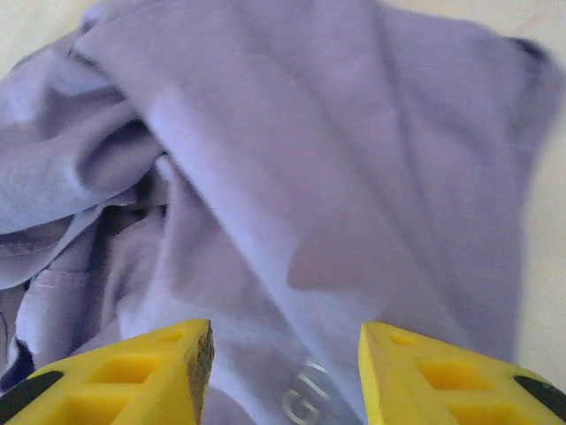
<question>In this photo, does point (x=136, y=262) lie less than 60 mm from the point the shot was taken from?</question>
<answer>no</answer>
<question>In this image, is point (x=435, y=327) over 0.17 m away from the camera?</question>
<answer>no</answer>
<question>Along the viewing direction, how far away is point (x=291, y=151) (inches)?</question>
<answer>The distance between the lens and point (x=291, y=151) is 4.5 in.</answer>
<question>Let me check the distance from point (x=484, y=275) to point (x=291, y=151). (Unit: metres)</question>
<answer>Between point (x=484, y=275) and point (x=291, y=151), the distance is 0.077 m.</answer>
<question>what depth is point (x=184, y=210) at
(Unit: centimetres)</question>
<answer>The camera is separated from point (x=184, y=210) by 12.7 cm.</answer>
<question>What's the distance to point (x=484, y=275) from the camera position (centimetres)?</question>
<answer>In this image, the depth of point (x=484, y=275) is roughly 11.5 cm.</answer>
